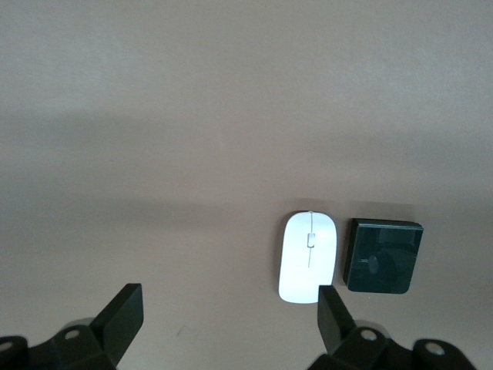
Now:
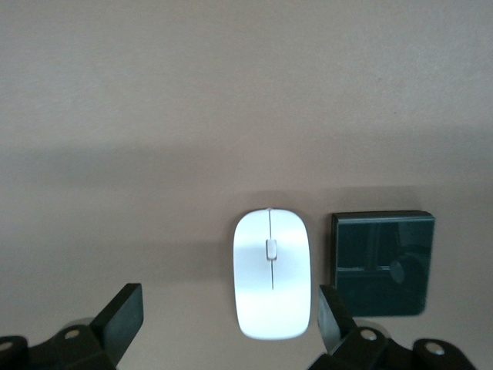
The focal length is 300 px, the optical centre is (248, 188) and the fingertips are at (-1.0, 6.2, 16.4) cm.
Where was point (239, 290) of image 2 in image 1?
[284, 269]
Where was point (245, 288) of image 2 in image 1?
[288, 267]
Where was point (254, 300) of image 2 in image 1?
[294, 275]
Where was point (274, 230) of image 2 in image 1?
[314, 227]
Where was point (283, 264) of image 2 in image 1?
[318, 251]
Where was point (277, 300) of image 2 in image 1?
[310, 275]
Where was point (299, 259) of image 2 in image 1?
[329, 249]
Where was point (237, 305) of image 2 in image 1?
[280, 279]
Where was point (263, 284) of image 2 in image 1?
[302, 264]
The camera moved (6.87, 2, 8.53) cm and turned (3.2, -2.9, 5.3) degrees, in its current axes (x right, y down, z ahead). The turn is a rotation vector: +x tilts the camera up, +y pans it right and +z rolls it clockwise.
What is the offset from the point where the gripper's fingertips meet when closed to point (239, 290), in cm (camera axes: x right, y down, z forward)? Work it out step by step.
Same point in image 1: (284, 269)
Lens distortion: small
Corrected for the turn = (284, 269) rotated by (-3.2, 2.9, -5.3) degrees = (309, 283)
Parallax in x = 309 - 239 = 70 px
Pixels from centre = 309 - 248 = 61 px
Depth = (focal length * move right - pixels from centre * move ahead) / parallax = (300 * 6.87 - 61 * 8.53) / 70 = (2061 - 520.33) / 70 = 1540.67 / 70 = 22.0 cm
Right of the camera = (x - centre x) * depth / focal length = (239 - 248) * 22.0 / 300 = -0.7 cm
Down from the camera = (y - centre y) * depth / focal length = (290 - 188) * 22.0 / 300 = 7.5 cm
From the fingertips = (right, down, depth) - fingertips = (-0.7, 7.5, 22.0) - (-1.0, 6.2, 16.4) = (0.3, 1.3, 5.6) cm
Would the fingertips close on that exact spot? no
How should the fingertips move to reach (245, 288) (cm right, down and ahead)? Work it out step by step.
Same point in image 1: (288, 267)
Lens distortion: small
Corrected for the turn = (288, 267) rotated by (-3.2, 2.9, -5.3) degrees = (312, 281)
Parallax in x = 312 - 245 = 67 px
Pixels from centre = 312 - 248 = 64 px
Depth = (focal length * move right - pixels from centre * move ahead) / parallax = (300 * 6.87 - 64 * 8.53) / 67 = (2061 - 545.92) / 67 = 1515.08 / 67 = 22.6 cm
Right of the camera = (x - centre x) * depth / focal length = (245 - 248) * 22.6 / 300 = -0.2 cm
Down from the camera = (y - centre y) * depth / focal length = (288 - 188) * 22.6 / 300 = 7.5 cm
From the fingertips = (right, down, depth) - fingertips = (-0.2, 7.5, 22.6) - (-1.0, 6.2, 16.4) = (0.8, 1.3, 6.2) cm
Would the fingertips close on that exact spot? no
